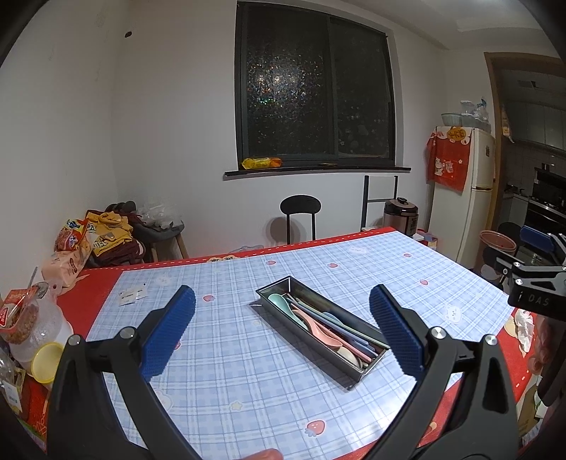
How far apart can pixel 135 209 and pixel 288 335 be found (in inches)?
48.22

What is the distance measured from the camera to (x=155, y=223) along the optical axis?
1021 millimetres

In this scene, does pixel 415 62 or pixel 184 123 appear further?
pixel 415 62

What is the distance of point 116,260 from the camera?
68.4 centimetres

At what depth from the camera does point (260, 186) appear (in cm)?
140.3

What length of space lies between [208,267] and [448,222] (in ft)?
6.55

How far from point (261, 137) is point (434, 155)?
159.2cm

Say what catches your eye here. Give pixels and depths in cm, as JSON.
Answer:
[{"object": "long metal tray", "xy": [354, 370], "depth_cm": 25.8}, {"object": "blue plaid tablecloth", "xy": [226, 354], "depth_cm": 33.3}, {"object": "small paper card", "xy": [133, 295], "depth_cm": 46.2}, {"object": "black chair", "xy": [300, 205], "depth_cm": 131.4}]

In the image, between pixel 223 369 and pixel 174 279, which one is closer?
pixel 223 369

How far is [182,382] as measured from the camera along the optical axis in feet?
0.86

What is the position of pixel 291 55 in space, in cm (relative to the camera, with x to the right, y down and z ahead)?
(6.2, -127.2, 125.1)

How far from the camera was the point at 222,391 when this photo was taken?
258 millimetres

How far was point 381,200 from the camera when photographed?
1718mm

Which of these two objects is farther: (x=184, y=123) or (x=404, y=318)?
(x=184, y=123)

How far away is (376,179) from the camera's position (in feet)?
5.39

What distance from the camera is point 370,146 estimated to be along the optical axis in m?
1.70

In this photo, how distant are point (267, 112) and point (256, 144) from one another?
0.24 meters

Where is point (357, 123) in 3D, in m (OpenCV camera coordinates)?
(0.619, -0.862, 1.593)
